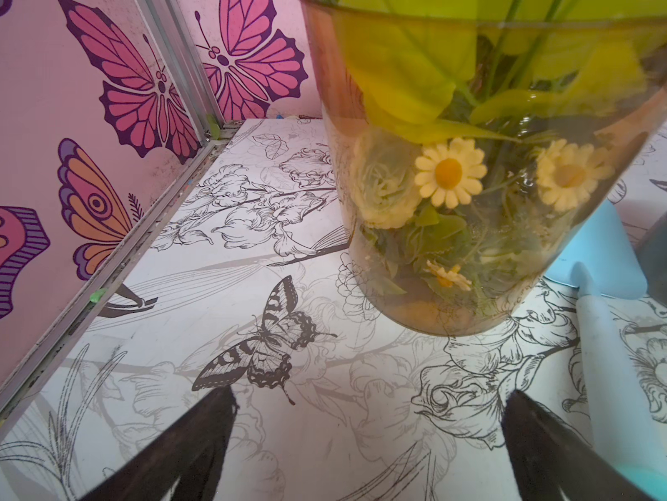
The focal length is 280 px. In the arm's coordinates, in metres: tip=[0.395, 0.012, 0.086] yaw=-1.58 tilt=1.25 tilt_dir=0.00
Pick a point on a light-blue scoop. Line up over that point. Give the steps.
Light-blue scoop: pixel (605, 369)
Where the gripper would land: (374, 455)
Gap right in the image ≈ 0.125 m
Gap up in the image ≈ 0.030 m
Image right, in the arm's axes = (cos(yaw), sin(yaw)) = (cos(-1.58), sin(-1.58)) = (-0.009, -1.000)
Image up, in the arm's axes = (-sin(yaw), cos(yaw)) = (1.000, -0.009)
Move = gap right × image right + gap up × image up = 0.125 × (-0.009, -1.000) + 0.030 × (1.000, -0.009) = (0.029, -0.125) m
Goal = tip + move = (0.395, 0.012) + (0.029, -0.125) = (0.424, -0.113) m
Length of the move = √(0.029² + (-0.125)²) = 0.128 m
Already lined up (within 0.02 m)? 0.128 ≥ 0.02, so no
